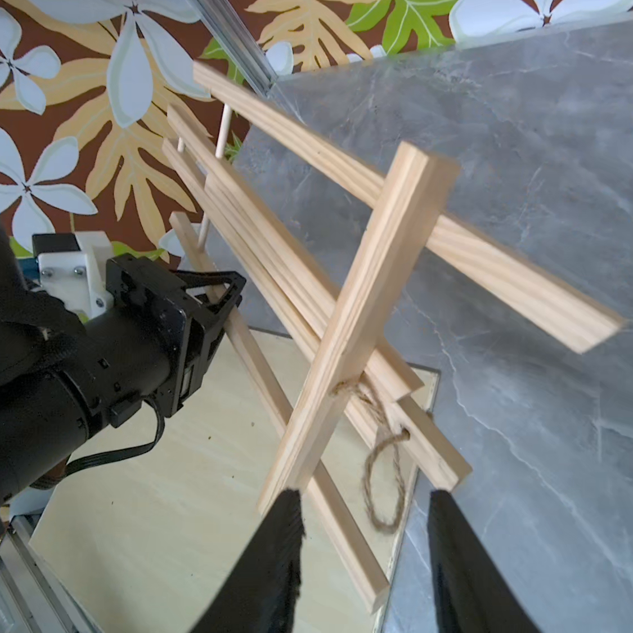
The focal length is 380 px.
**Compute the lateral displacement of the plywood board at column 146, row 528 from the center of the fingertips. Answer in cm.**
Left by 22.8 cm.

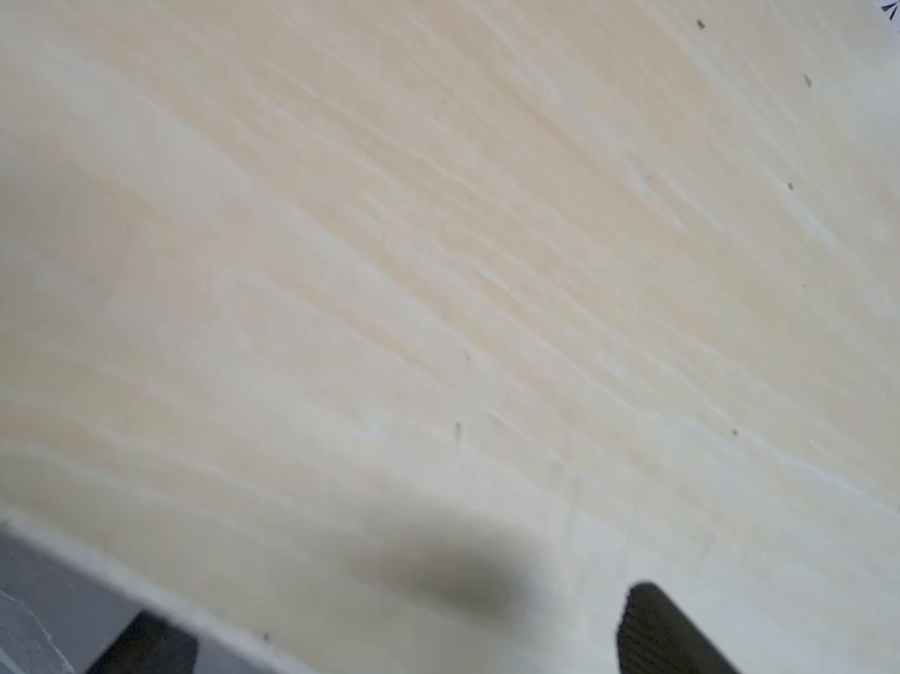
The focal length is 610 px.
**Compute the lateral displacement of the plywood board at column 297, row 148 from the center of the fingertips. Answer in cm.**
Left by 1.8 cm.

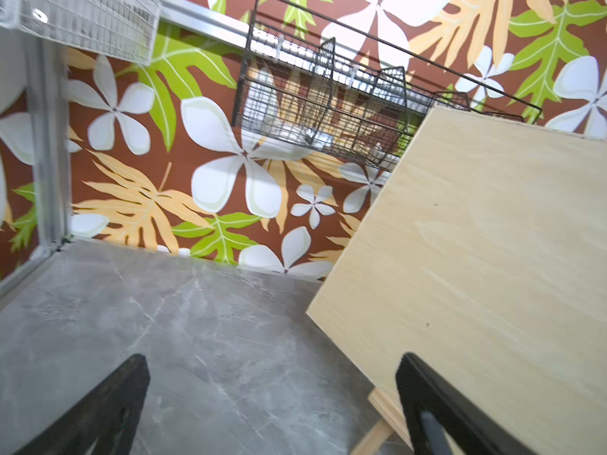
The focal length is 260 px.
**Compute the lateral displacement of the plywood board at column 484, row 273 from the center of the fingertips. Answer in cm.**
Right by 20.6 cm.

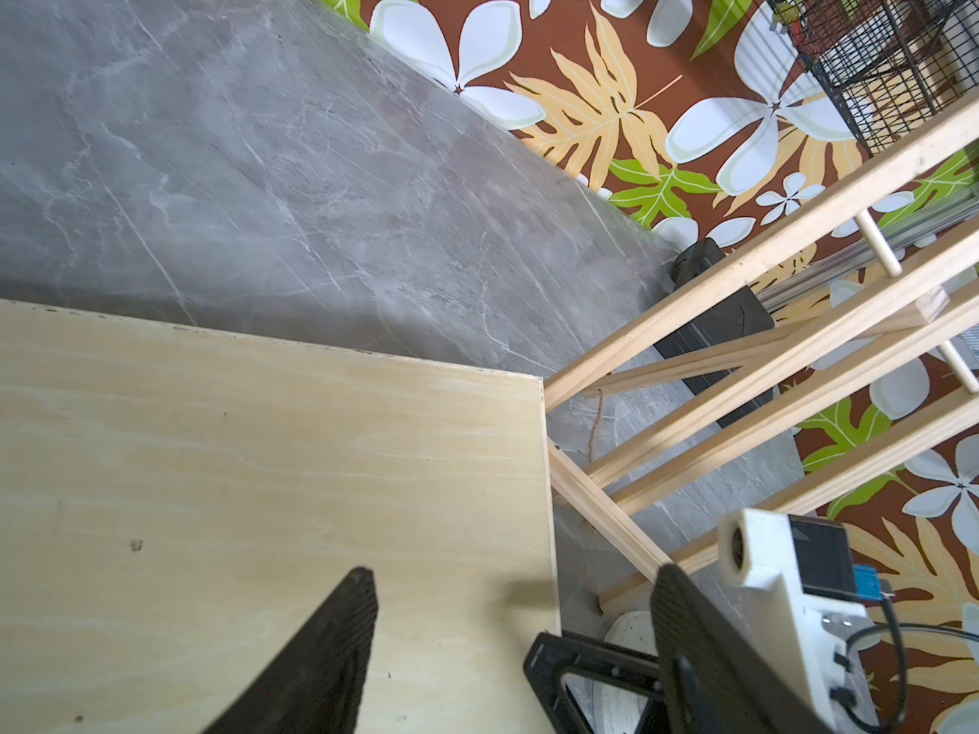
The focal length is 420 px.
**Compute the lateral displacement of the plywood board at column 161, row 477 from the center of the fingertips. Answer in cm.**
Left by 13.6 cm.

